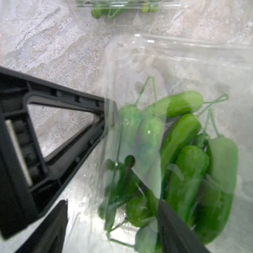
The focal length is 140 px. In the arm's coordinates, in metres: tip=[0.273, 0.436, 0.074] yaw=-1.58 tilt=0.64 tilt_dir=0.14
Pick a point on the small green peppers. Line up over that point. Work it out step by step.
Small green peppers: at (183, 166)
Going straight down, the gripper lands at: (123, 187)
Error right in the picture ≈ 0.053 m
Error up in the picture ≈ 0.023 m
Picture right, in the arm's axes = (cos(yaw), sin(yaw)) = (cos(-1.58), sin(-1.58)) = (-0.009, -1.000)
Picture up, in the arm's axes = (-sin(yaw), cos(yaw)) = (1.000, -0.009)
Move = error right × picture right + error up × picture up = 0.053 × (-0.009, -1.000) + 0.023 × (1.000, -0.009) = (0.023, -0.053) m
New position = tip + move = (0.273, 0.436) + (0.023, -0.053) = (0.296, 0.383) m
Length of the move = √(0.023² + (-0.053)²) = 0.058 m
Lined up before moving (within 0.02 m)? 0.058 ≥ 0.02, so no
